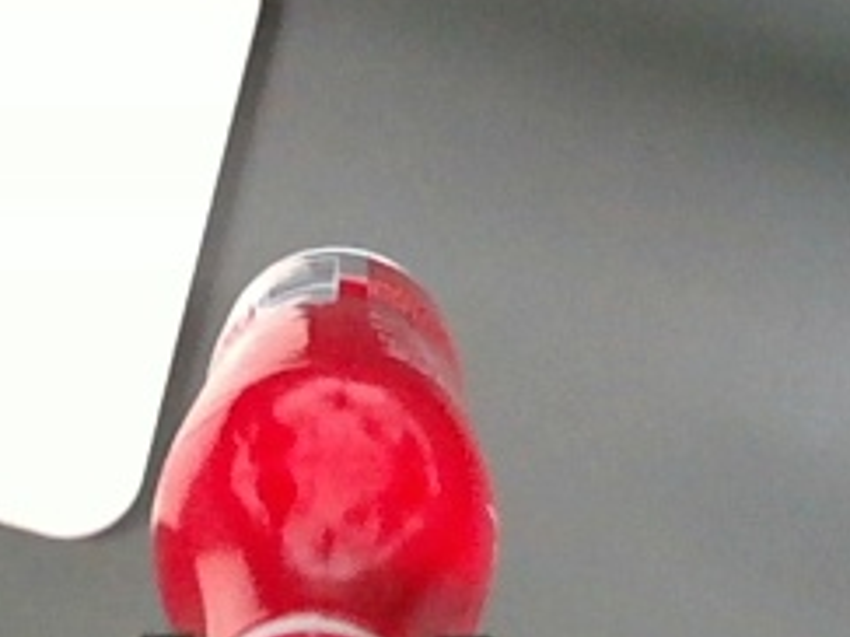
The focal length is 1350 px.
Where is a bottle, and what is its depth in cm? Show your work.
Position in the image: (323, 512)
Edge pixels: (166, 605), (480, 605)
Size in the image = 480 − 166 = 314 px
Real size ≈ 4.0 cm
Depth = focal length × real size ÷ size in the image = 1350 × 4.0 ÷ 314 = 17.2 cm
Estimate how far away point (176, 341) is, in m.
0.56
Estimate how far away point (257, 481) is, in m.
0.17
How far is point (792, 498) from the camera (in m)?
0.56
